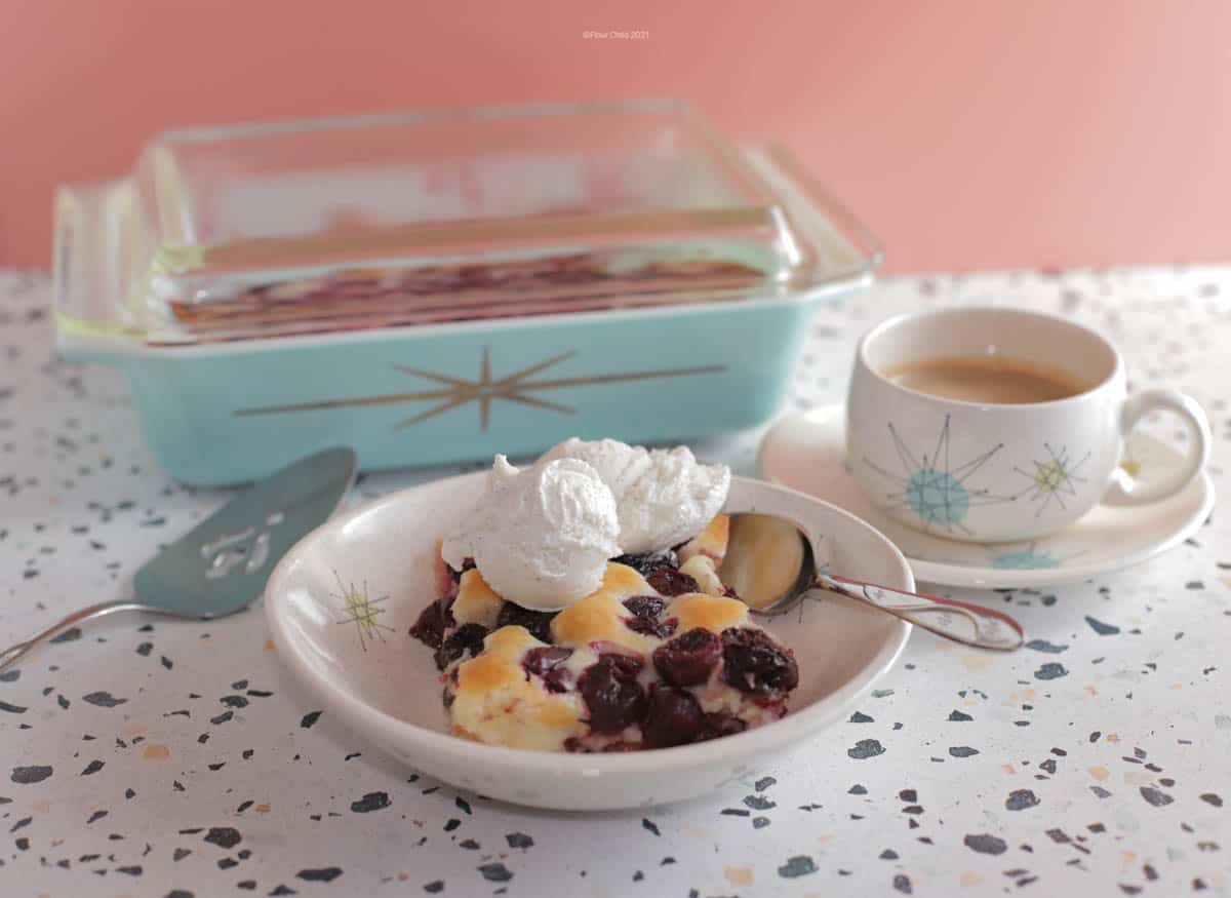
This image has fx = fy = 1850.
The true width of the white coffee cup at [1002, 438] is 7.5 centimeters.
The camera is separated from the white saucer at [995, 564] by 59.6 centimeters.
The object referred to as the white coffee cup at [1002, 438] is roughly 11.7 centimeters long.
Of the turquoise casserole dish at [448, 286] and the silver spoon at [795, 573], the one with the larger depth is the turquoise casserole dish.
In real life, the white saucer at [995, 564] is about 14.4 centimeters long.
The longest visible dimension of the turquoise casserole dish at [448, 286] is 29.5 centimeters.
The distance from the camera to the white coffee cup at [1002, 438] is 58.2 centimeters.
